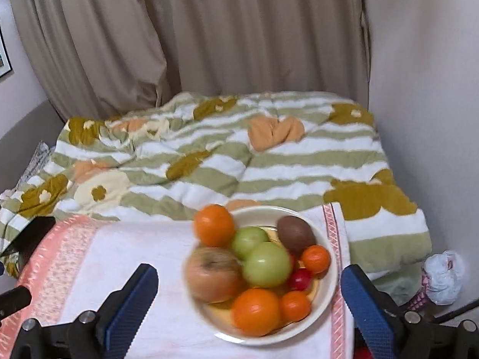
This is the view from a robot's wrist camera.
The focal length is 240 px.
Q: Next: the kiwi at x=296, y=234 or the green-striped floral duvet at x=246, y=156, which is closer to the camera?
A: the kiwi
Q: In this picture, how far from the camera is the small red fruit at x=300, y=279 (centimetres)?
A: 26.7 cm
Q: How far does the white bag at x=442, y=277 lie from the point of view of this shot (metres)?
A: 0.457 m
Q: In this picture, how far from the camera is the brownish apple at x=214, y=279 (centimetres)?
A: 24.6 cm
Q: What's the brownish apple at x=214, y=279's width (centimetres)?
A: 6.8 cm
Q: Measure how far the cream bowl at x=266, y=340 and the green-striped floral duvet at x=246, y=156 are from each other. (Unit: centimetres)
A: 64.3 cm
